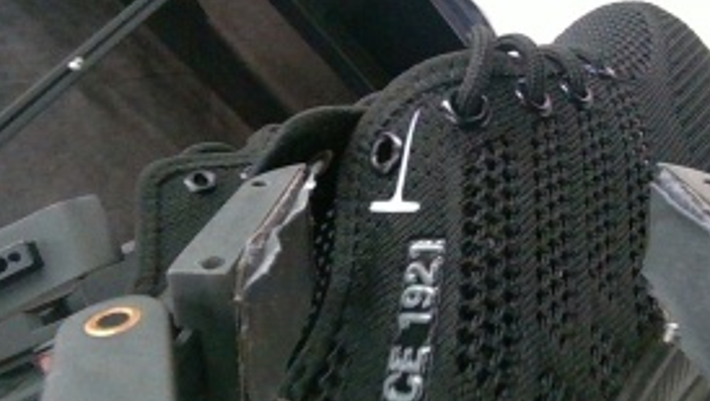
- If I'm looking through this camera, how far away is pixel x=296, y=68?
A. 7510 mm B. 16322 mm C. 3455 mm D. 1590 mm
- D
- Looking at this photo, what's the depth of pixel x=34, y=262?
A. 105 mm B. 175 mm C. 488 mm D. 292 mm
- B
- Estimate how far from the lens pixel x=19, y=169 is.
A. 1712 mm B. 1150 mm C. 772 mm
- B
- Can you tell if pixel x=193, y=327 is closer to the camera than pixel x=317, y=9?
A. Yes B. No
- A
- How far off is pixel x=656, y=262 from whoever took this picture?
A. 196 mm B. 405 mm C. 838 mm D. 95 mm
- D
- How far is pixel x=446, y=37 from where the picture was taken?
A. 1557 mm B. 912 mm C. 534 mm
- A
